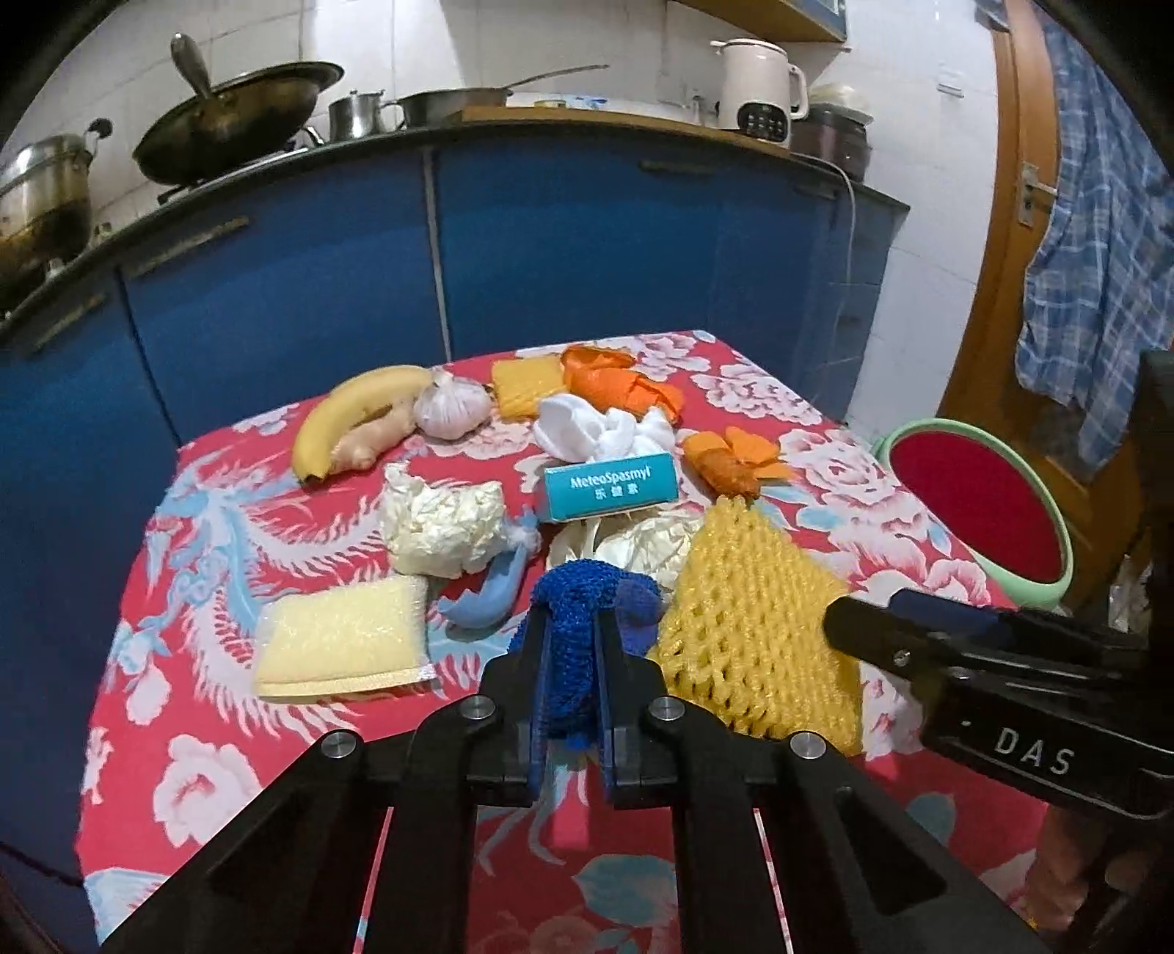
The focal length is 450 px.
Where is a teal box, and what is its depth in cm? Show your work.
Pixel: (572, 492)
Edges: (539, 496), (677, 478)
Apparent size = √((677 - 539)² + (496 - 478)²) = 139 px
True size ≈ 5.2 cm
Distance = focal length · true size / apparent size = 450 · 5.2 / 139 = 16.8 cm
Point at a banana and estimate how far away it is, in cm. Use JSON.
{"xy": [360, 398], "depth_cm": 31.2}
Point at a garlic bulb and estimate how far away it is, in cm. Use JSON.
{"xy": [454, 405], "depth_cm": 29.1}
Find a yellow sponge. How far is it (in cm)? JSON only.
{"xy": [739, 647], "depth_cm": 12.1}
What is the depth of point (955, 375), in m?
0.891
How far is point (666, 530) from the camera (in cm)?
16.5
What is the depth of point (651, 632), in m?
0.126
